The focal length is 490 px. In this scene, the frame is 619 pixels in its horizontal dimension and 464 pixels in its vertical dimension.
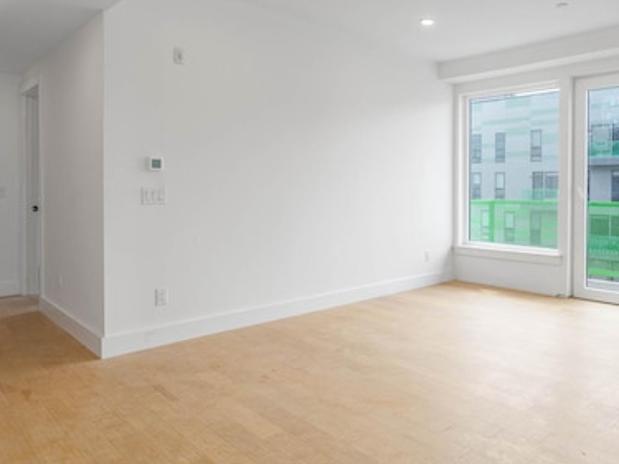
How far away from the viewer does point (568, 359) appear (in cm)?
334

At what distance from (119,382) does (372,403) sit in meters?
1.63

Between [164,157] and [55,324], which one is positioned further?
[55,324]

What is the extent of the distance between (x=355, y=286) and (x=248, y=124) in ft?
6.75

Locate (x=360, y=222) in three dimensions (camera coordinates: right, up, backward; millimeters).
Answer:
(577, 116, -5253)

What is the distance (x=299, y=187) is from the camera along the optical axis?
4.73 metres

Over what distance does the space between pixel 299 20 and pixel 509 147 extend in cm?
299

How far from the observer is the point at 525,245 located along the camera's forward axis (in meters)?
5.62

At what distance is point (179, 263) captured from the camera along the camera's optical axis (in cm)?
411

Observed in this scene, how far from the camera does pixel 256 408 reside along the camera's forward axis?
2.92 m

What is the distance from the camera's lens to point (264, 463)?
7.77 feet

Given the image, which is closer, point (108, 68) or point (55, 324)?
point (108, 68)

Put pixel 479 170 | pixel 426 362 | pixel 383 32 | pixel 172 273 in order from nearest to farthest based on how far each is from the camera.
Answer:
pixel 426 362, pixel 172 273, pixel 383 32, pixel 479 170

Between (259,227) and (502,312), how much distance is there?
247cm

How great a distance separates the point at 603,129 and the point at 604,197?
0.74m

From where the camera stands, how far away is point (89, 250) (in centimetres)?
410

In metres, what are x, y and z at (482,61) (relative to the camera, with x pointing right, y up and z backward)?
(2.07, 2.04, -5.42)

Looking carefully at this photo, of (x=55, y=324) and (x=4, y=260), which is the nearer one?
(x=55, y=324)

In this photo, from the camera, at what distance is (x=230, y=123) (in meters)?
4.26

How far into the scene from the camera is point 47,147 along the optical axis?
505 centimetres

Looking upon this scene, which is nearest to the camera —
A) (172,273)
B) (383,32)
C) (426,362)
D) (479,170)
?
(426,362)

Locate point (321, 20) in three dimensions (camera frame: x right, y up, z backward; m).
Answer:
(0.12, 2.05, -4.60)

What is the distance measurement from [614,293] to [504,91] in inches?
105
